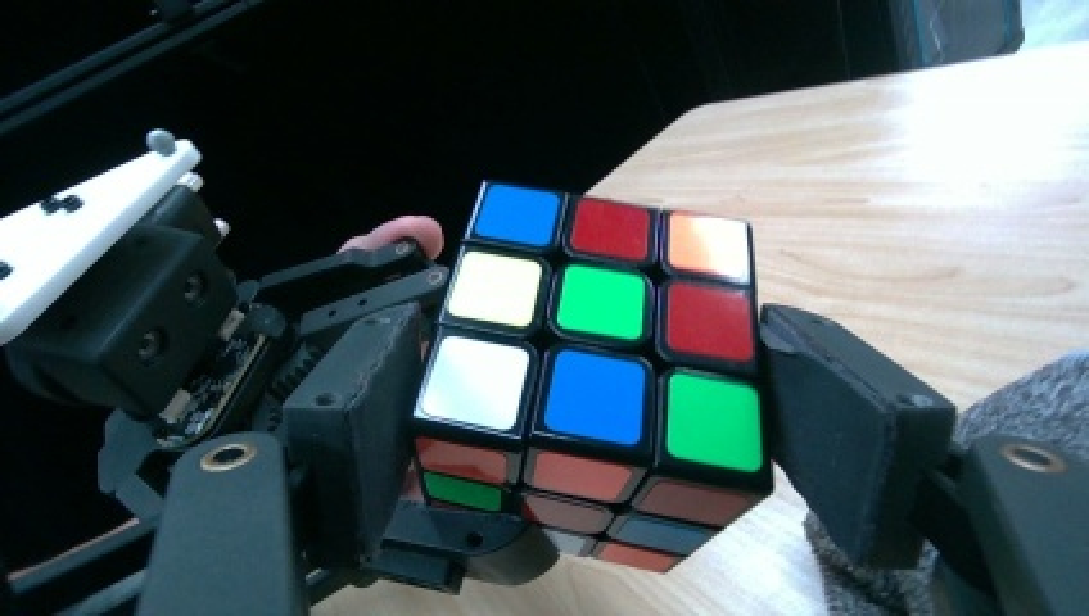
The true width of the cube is 5.0 cm.
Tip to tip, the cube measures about 7.7 cm.
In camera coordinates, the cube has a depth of 9.1 cm.
